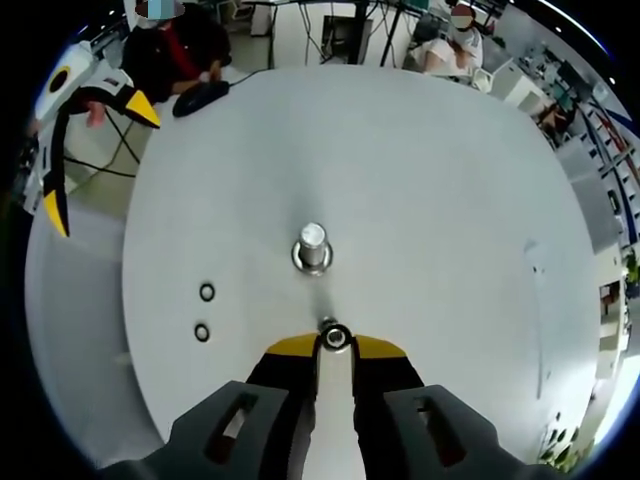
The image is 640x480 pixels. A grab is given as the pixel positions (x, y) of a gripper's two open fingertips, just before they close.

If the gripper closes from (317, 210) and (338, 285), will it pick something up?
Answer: Yes

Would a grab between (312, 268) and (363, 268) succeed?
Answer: No

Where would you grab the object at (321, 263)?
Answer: [[287, 251], [337, 251]]

